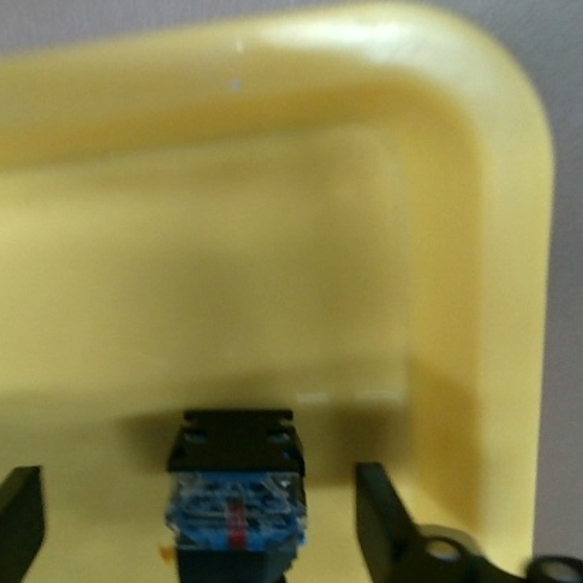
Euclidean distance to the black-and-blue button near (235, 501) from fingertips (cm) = 2.4
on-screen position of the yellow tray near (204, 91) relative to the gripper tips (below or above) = above
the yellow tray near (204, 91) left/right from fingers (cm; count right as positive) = 0.4
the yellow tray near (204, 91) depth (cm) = 11.5
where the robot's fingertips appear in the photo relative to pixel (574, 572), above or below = above
